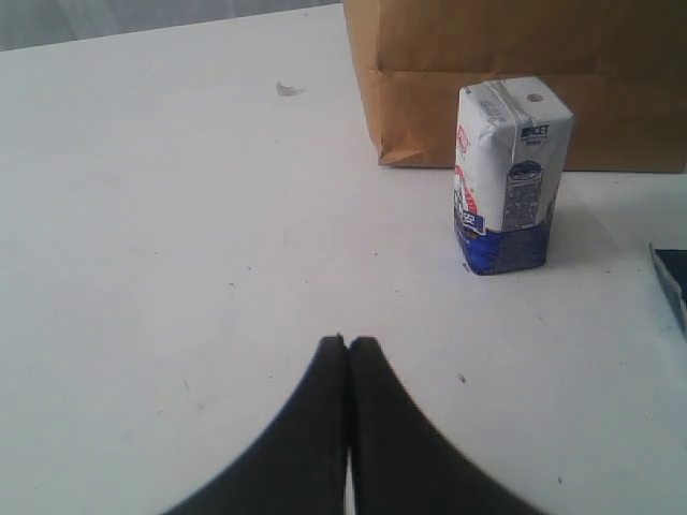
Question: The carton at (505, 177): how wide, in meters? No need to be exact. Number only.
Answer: 0.05

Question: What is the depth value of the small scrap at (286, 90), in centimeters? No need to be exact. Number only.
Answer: 48

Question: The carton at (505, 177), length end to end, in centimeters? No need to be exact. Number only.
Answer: 10

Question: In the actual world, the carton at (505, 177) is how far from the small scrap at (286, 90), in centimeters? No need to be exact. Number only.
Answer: 29

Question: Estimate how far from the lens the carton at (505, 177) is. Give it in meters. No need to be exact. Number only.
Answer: 0.23

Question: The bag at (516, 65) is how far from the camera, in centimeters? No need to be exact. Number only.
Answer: 28

